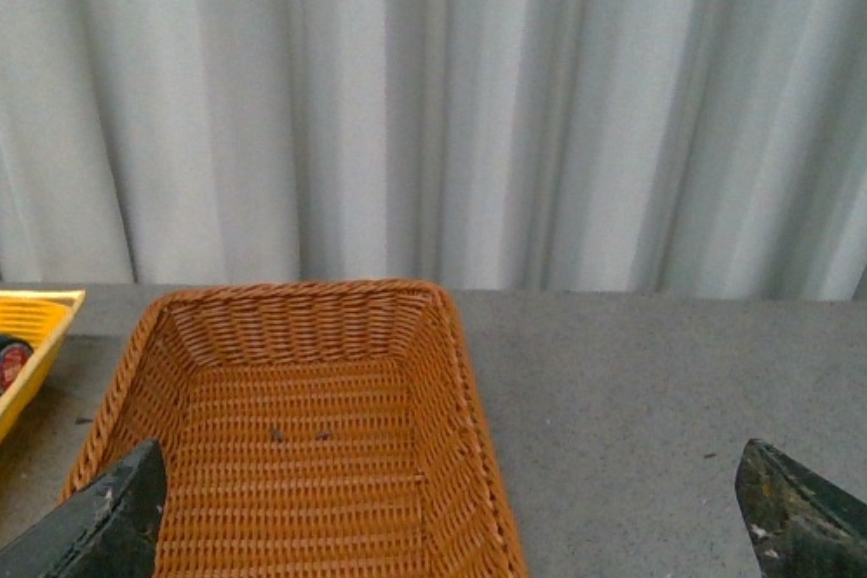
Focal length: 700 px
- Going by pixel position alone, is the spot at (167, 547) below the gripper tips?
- yes
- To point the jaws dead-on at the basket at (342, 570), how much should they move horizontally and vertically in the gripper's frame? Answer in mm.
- 31 millimeters to the left, 262 millimeters down
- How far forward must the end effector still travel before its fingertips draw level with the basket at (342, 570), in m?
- 0.189 meters
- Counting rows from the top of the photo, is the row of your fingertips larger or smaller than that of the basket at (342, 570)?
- smaller
